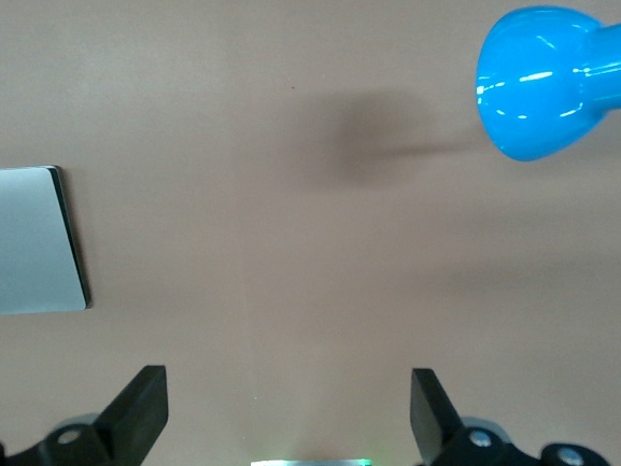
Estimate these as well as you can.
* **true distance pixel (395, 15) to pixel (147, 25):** 31.2 cm.
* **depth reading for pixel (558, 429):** 65.4 cm.
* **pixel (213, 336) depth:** 63.1 cm.
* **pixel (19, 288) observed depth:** 61.2 cm.
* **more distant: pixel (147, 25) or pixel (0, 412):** Pixel (0, 412).
